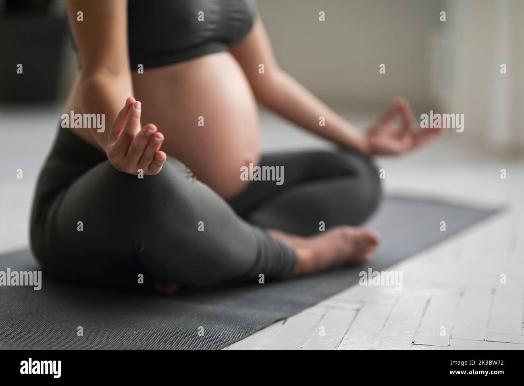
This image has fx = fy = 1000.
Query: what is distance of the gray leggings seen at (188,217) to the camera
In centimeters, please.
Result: About 176.3 cm
